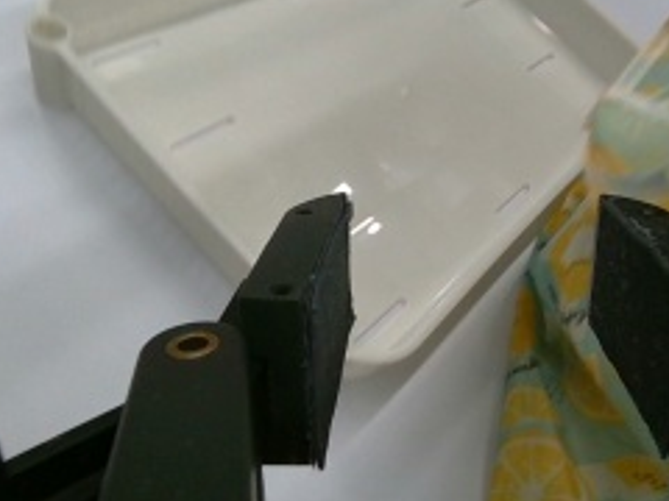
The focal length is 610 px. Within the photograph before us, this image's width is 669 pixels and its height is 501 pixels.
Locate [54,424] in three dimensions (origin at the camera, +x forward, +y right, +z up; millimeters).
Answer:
(218, -93, -59)

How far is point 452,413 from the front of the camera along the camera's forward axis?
0.259 metres

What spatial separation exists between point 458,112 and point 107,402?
23.8cm

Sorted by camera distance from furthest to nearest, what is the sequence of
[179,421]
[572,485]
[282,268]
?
[572,485]
[282,268]
[179,421]

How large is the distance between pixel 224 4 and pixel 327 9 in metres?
0.061

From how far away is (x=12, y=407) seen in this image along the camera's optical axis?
217mm

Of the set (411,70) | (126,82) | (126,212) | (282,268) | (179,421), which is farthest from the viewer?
(411,70)

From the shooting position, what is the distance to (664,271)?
0.251ft

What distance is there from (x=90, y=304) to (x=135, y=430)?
19.2 cm

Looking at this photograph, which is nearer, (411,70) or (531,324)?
(531,324)

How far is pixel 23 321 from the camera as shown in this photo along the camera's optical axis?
9.10 inches

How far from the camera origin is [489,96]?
0.364 metres

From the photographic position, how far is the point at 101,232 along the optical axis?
25.5 cm

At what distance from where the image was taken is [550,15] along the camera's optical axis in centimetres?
40.8

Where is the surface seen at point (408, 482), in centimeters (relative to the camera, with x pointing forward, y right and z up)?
(24.0, 3.0, -9.2)

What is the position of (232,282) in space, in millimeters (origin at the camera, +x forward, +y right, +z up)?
(252, -40, -13)

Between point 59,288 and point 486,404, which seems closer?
point 59,288

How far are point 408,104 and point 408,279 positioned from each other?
0.112m

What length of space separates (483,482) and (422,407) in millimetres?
40

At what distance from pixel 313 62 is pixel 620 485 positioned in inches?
9.98

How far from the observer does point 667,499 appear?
0.696 feet

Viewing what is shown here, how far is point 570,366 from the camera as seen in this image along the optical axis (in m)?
0.248

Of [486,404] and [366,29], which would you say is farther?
[366,29]
